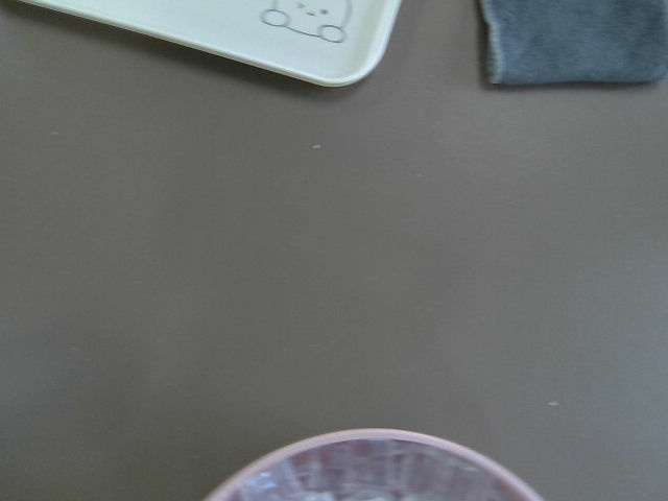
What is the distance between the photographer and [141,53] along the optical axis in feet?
1.100

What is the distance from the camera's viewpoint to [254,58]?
1.064 ft

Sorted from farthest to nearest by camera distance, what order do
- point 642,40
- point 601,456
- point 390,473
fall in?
point 642,40
point 601,456
point 390,473

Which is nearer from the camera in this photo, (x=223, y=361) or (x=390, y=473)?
(x=390, y=473)

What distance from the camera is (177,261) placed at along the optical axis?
0.315 meters

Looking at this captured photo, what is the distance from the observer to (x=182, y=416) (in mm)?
301

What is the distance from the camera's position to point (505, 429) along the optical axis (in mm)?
299

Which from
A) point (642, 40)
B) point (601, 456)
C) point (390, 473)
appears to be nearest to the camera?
point (390, 473)

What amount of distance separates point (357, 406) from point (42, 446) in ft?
0.649

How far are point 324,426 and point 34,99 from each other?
294 mm

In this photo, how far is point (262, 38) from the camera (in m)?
0.334

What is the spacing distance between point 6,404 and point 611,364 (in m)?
0.382

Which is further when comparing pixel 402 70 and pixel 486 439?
pixel 402 70

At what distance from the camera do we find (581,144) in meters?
0.324

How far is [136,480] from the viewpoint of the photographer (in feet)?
0.972

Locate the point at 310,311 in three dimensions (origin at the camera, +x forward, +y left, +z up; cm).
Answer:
(31.0, 1.6, -4.0)

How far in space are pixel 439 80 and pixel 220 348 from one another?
23.1cm

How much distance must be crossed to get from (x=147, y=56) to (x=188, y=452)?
265 millimetres

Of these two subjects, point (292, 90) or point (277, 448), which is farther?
point (292, 90)

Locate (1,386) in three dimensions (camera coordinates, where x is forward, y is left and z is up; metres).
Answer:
(0.304, 0.211, -0.087)

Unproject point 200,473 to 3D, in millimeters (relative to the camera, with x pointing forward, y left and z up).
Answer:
(297, 83, -138)

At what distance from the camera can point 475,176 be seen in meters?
0.322
